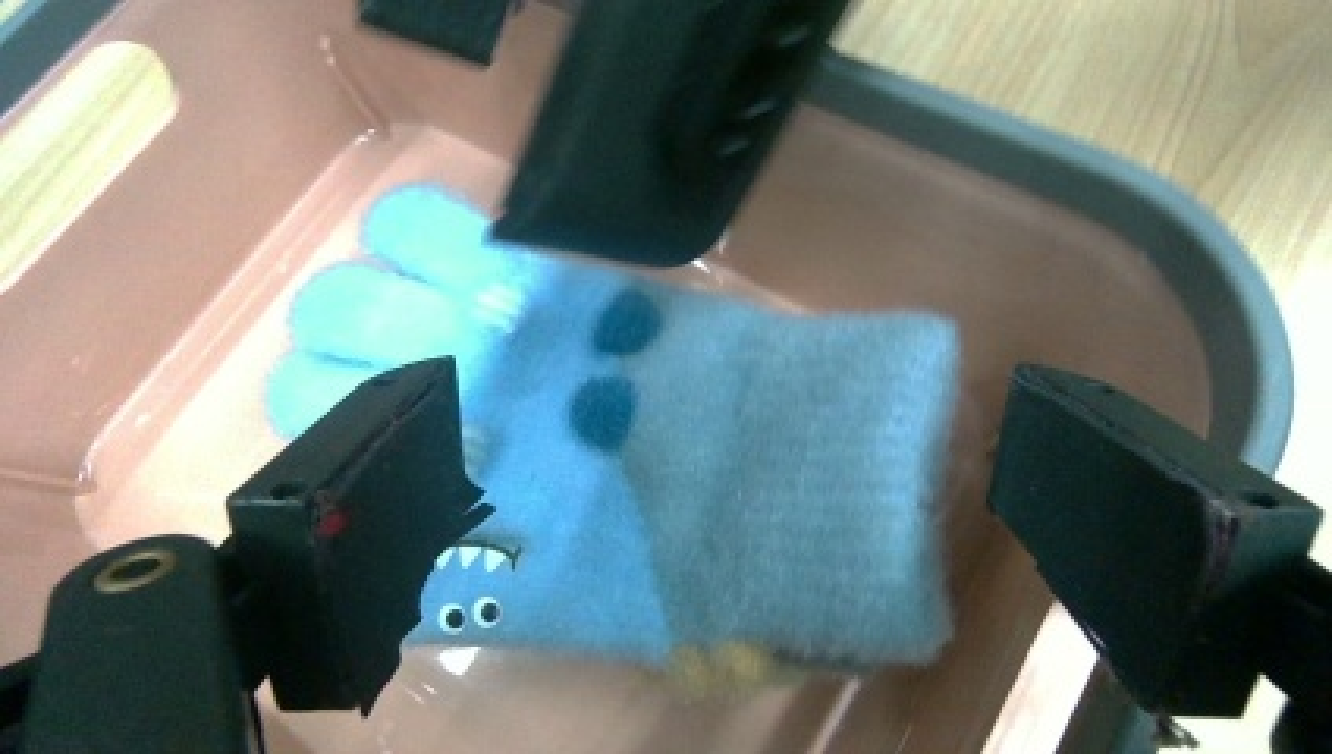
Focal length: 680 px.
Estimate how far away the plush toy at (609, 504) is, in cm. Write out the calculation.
Physical span ≈ 6.9 cm
Edge pixels: (586, 653), (644, 281)
Span in the image = √((644 - 586)² + (653 - 281)²) = 376 px
Distance from the camera = focal length × physical span / span in the image = 680 × 6.9 / 376 = 12.5 cm
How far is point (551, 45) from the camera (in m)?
0.167
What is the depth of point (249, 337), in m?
0.224
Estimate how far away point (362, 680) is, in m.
0.072
